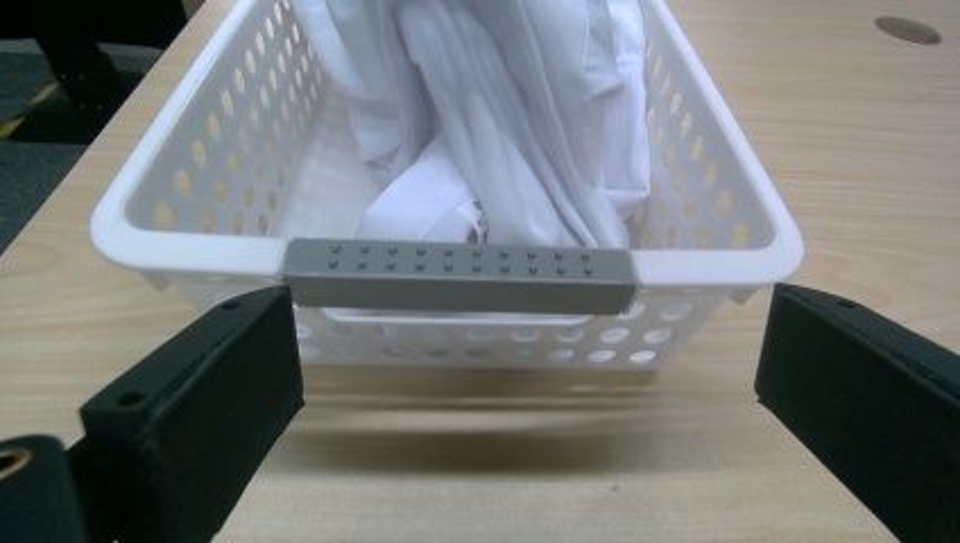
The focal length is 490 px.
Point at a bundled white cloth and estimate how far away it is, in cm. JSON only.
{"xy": [492, 84], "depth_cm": 14.7}
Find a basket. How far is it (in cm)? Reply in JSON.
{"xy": [238, 197], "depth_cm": 17.7}
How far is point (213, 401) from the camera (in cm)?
6.6
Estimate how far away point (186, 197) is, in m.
0.146
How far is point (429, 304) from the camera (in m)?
0.115
